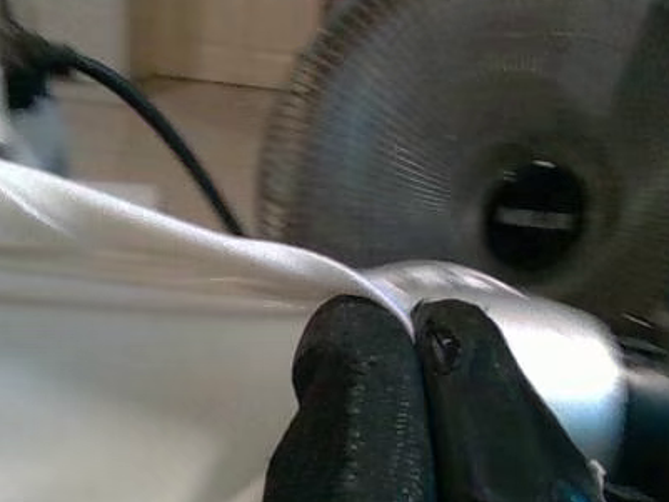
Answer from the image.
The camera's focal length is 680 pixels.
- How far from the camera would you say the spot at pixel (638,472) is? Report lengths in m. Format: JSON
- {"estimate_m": 0.162}
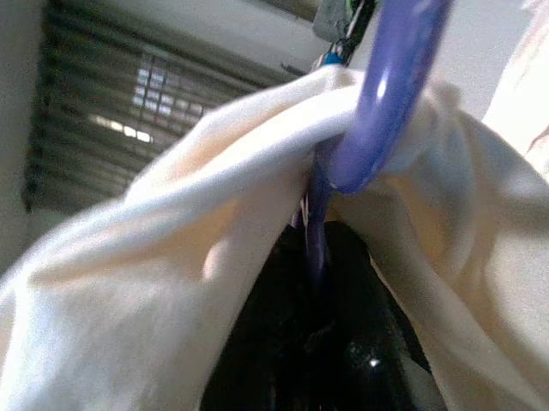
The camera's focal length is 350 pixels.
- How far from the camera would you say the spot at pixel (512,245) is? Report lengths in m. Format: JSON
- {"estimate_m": 0.087}
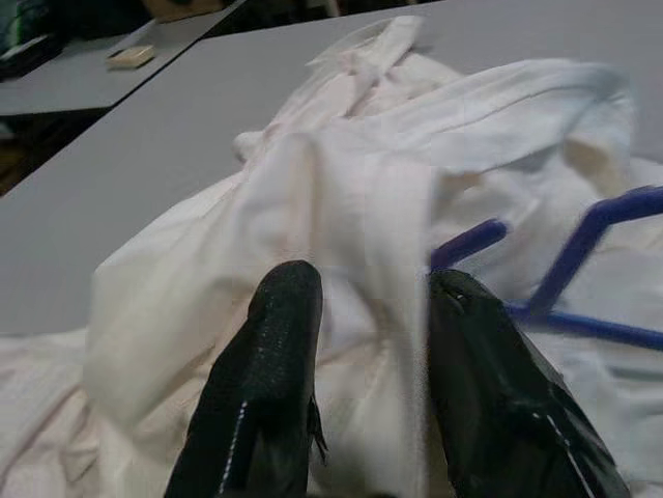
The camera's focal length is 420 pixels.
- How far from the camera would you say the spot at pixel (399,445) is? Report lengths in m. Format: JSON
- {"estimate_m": 0.082}
